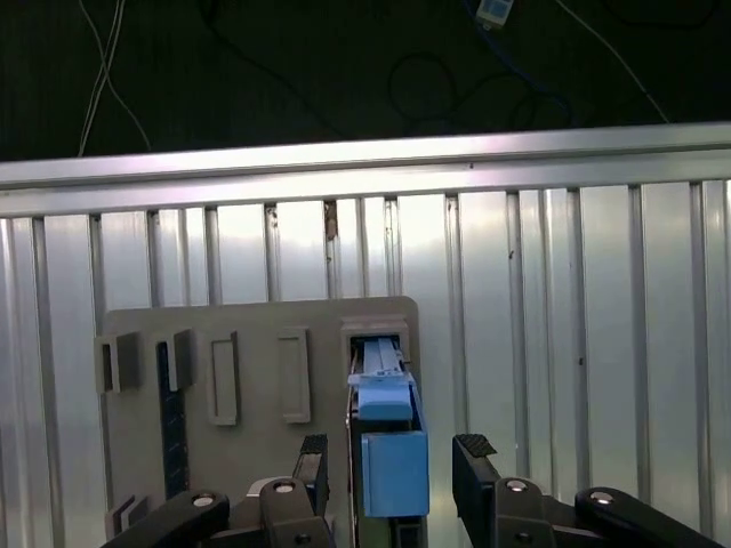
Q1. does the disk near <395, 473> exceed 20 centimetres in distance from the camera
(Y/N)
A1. N

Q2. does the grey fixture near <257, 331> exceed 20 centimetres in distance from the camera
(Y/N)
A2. Y

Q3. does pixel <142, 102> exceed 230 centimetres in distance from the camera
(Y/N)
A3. N

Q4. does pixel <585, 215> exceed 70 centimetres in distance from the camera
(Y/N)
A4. N

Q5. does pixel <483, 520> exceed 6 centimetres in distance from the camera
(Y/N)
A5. Y

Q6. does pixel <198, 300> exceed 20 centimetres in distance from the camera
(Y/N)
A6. Y

